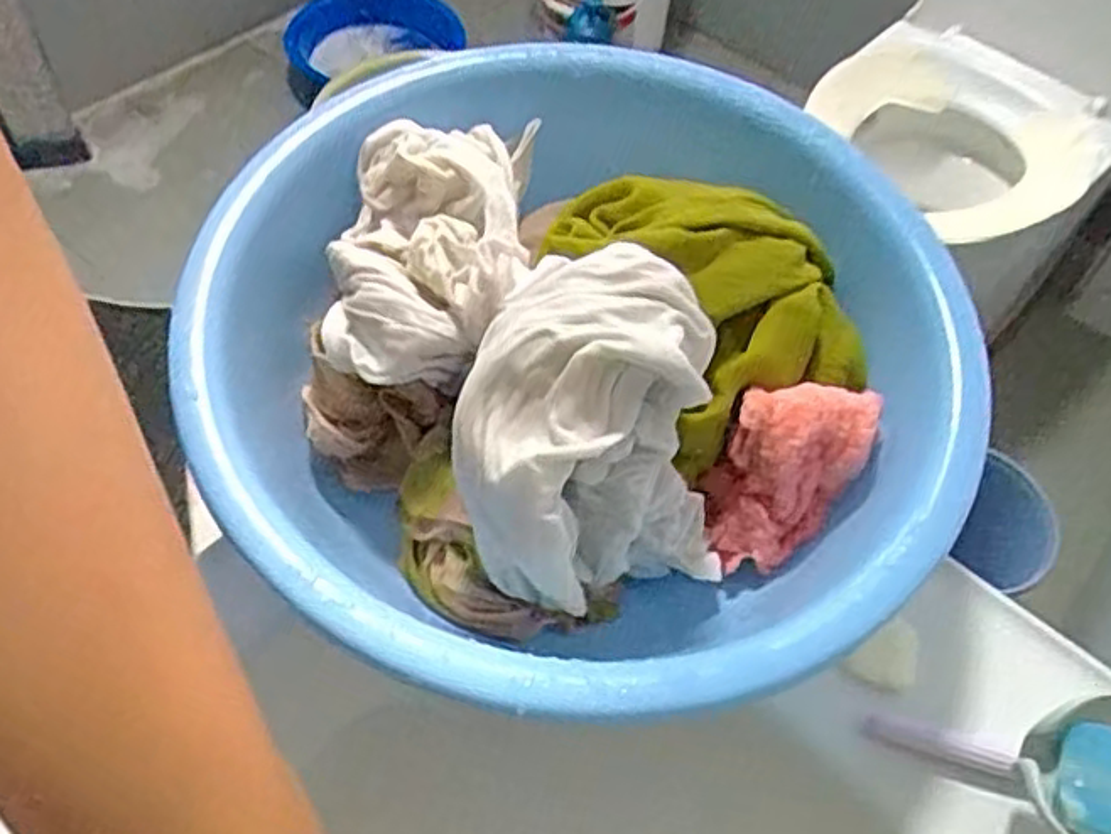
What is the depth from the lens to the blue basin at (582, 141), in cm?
43.3
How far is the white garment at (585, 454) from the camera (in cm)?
38.8
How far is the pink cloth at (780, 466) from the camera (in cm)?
43.9
